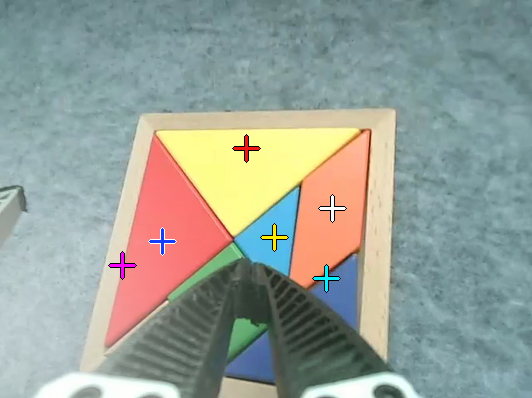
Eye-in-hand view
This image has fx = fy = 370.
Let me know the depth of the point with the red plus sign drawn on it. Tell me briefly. Estimated at 16.7 centimeters.
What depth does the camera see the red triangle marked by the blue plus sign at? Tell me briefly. Around 16.3 centimeters.
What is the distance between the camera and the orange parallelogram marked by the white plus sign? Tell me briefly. 14.9 centimeters.
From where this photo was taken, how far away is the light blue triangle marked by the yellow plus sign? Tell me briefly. Estimated at 15.1 centimeters.
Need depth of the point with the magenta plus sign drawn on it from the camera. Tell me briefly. Estimated at 16.5 centimeters.
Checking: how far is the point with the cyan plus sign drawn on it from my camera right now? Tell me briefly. That's 14.1 centimeters.
